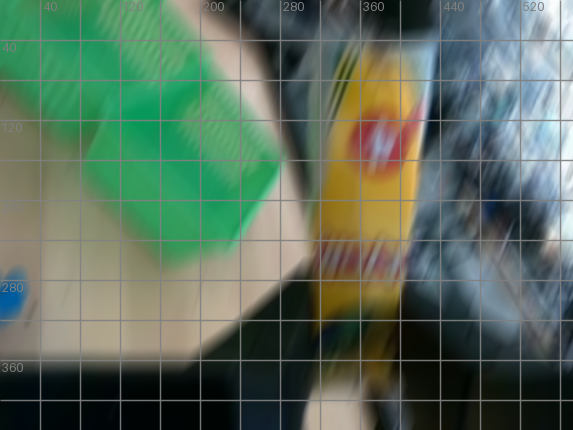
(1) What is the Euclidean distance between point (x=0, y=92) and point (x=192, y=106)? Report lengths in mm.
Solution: 144 mm
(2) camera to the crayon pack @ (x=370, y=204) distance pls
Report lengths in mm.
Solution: 78 mm
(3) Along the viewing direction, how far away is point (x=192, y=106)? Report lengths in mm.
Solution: 358 mm
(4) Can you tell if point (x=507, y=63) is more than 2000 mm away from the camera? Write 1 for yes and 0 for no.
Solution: 1
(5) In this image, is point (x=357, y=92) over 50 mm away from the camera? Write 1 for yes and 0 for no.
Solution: 1
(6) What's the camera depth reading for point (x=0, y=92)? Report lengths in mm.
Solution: 248 mm
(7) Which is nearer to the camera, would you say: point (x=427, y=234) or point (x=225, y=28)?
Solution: point (x=225, y=28)
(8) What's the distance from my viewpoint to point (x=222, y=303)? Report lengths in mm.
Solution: 304 mm
